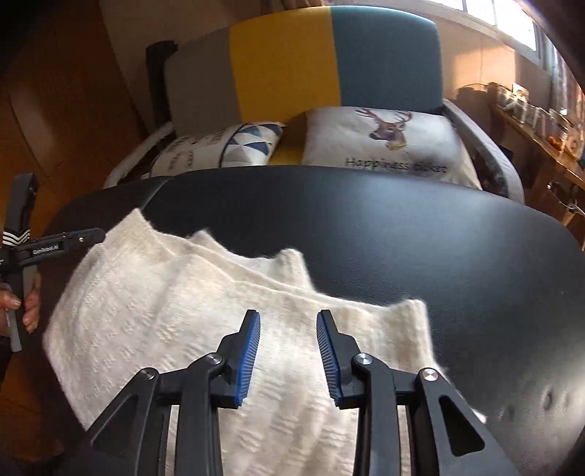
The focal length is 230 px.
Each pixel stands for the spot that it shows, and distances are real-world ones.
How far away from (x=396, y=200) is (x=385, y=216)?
1.40 inches

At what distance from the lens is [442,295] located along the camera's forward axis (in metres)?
0.176

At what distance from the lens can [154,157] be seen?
0.752 m

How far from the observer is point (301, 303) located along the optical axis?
7.19 inches

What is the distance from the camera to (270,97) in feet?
2.174

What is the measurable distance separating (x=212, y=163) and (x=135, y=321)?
0.554 metres

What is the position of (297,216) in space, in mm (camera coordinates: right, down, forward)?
(12, -46, 267)

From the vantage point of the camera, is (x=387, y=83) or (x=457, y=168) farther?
(x=387, y=83)

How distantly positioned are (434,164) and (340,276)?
0.486 meters

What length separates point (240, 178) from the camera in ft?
1.124

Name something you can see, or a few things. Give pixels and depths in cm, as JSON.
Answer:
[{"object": "cream knitted sweater", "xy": [165, 304], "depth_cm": 18.2}, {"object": "deer cushion", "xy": [388, 139], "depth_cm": 49.0}]

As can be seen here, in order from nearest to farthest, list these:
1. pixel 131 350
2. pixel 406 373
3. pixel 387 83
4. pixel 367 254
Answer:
pixel 406 373 → pixel 131 350 → pixel 367 254 → pixel 387 83

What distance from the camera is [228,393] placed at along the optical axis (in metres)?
0.061

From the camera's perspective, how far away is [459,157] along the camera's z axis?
1.421 ft

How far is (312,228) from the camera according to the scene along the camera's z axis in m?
0.251

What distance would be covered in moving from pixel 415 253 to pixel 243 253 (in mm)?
187

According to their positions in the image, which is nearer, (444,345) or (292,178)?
(444,345)

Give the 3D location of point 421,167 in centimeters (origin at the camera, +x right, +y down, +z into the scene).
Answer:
(34.4, -22.6, 47.3)
